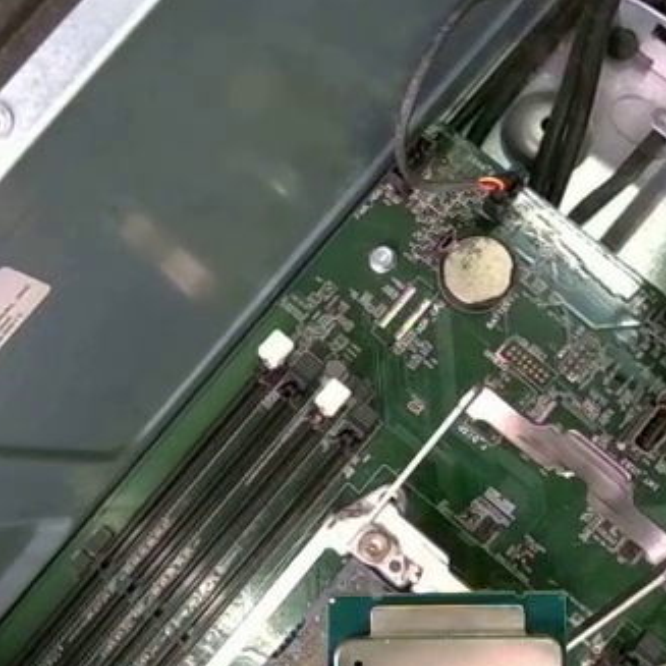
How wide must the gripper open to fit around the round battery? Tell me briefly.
Looks like 0.021m.

